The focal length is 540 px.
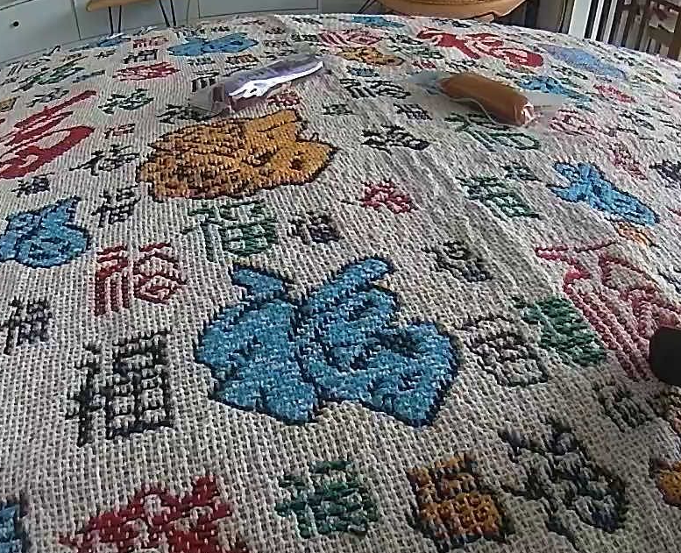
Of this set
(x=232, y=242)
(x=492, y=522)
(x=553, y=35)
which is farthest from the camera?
(x=553, y=35)

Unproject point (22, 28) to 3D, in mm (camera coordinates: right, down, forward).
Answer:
(-1453, -1318, 2103)

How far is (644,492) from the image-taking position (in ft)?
0.393

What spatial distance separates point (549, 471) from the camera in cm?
12.4

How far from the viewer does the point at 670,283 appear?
19.6cm

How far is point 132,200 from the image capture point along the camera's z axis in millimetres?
218

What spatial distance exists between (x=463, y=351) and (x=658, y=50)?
7.170 ft

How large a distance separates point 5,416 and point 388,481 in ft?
0.351

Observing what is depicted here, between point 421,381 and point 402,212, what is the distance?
8.8cm

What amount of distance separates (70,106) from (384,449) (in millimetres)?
312

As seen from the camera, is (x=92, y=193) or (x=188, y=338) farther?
(x=92, y=193)

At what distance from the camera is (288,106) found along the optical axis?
11.77 inches

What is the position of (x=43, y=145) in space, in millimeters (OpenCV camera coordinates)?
(-163, -84, 269)

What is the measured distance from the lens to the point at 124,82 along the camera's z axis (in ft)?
1.127

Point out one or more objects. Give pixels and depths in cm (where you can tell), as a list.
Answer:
- shiny wrapper (265,81): 29.9 cm
- patterned tablecloth (296,237): 19.7 cm
- TV cabinet (47,17): 212.4 cm
- clear wrapper (489,95)

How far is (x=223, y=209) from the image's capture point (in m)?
0.211

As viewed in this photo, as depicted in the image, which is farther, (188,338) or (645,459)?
(188,338)

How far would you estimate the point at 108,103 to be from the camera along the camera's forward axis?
1.035 ft
